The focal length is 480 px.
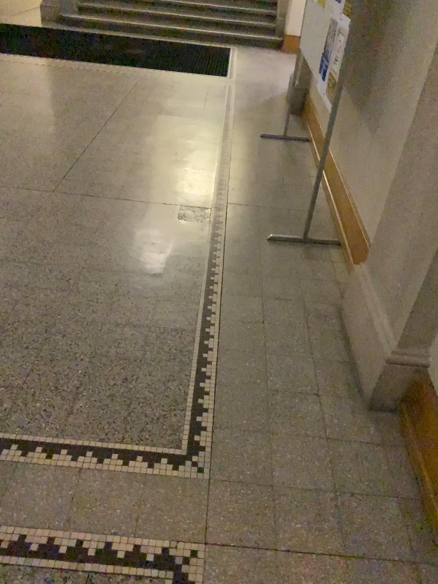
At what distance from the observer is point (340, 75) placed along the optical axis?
2.38 meters

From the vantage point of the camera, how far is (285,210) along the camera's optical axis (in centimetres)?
317

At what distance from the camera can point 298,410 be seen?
178 centimetres

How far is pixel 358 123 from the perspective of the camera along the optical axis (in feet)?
9.07

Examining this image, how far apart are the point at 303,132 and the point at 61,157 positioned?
2.20 m

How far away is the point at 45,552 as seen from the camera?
1303 millimetres

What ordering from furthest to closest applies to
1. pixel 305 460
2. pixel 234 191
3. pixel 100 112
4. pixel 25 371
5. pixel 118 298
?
pixel 100 112 > pixel 234 191 > pixel 118 298 > pixel 25 371 > pixel 305 460

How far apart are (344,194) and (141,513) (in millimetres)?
2079

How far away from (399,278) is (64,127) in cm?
334

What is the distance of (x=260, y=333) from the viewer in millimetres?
2131

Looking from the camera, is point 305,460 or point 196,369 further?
point 196,369

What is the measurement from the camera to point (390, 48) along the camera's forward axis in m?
2.47

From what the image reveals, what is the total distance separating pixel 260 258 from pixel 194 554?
1.62 meters

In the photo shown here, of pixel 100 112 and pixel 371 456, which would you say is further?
pixel 100 112

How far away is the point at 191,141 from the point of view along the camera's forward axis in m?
4.08

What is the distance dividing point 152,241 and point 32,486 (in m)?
1.51

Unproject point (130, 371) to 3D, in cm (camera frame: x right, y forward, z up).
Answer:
(-34, 187, -33)

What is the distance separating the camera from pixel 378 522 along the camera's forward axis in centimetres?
146

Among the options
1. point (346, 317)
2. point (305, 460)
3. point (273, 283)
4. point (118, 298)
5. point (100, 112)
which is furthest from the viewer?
point (100, 112)

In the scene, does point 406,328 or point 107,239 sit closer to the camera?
point 406,328

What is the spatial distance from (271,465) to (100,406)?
63cm

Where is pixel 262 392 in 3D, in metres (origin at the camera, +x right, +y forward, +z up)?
(0.17, 1.84, -0.41)

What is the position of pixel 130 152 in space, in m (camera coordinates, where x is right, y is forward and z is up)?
(-0.68, 3.74, 1.03)
